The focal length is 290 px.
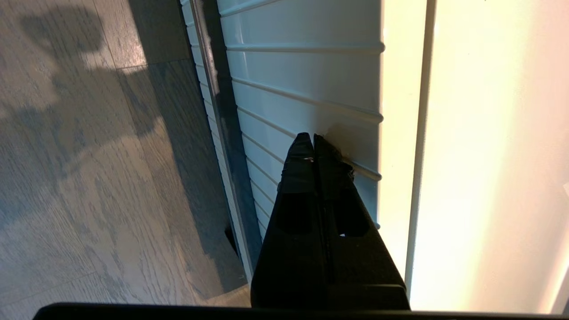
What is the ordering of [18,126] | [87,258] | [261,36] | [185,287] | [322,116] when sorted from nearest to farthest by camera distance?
[322,116] → [261,36] → [18,126] → [87,258] → [185,287]

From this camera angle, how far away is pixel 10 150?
375 mm

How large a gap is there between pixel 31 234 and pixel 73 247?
2.29 inches

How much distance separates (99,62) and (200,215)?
0.296 m

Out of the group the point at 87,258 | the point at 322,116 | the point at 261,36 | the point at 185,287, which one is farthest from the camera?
the point at 185,287

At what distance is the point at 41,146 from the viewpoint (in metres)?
0.389

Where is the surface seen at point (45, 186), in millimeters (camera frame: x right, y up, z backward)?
(-347, -34, -406)

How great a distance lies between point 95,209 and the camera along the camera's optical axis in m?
0.448

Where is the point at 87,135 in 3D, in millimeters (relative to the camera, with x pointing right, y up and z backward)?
(-288, 39, -410)

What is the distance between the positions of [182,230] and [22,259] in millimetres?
229

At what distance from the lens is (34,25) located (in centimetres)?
34.8

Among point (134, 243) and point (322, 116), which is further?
point (134, 243)

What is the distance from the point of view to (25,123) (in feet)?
1.225

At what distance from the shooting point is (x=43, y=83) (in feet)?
1.211

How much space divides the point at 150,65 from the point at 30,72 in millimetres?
141

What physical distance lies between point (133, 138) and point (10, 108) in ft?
0.475

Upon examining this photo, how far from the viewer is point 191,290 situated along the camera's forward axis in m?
0.583

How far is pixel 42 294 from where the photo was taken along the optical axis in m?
0.451

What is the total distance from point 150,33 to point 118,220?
0.982 ft

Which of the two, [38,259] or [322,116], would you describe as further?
[38,259]

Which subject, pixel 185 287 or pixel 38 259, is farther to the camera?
pixel 185 287

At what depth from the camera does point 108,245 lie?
0.474 m

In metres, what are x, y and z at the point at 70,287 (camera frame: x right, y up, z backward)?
(-0.357, -0.206, -0.467)
